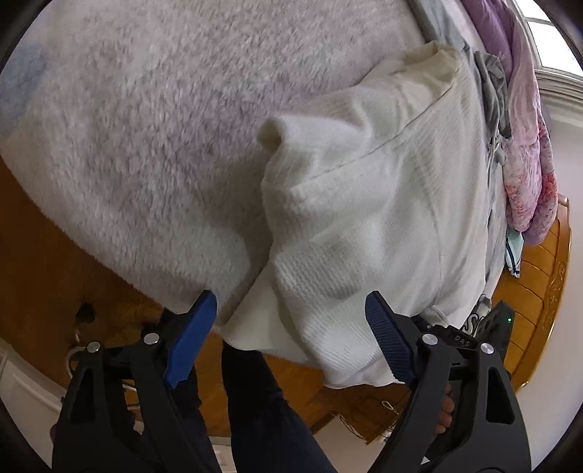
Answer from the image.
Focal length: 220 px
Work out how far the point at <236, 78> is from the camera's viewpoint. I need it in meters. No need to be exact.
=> 0.09 meters
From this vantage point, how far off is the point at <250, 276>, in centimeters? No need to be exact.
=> 13 centimeters
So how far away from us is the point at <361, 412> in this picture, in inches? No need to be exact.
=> 45 inches
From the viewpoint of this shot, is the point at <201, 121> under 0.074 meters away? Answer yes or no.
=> no
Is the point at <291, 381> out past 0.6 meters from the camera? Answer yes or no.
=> yes
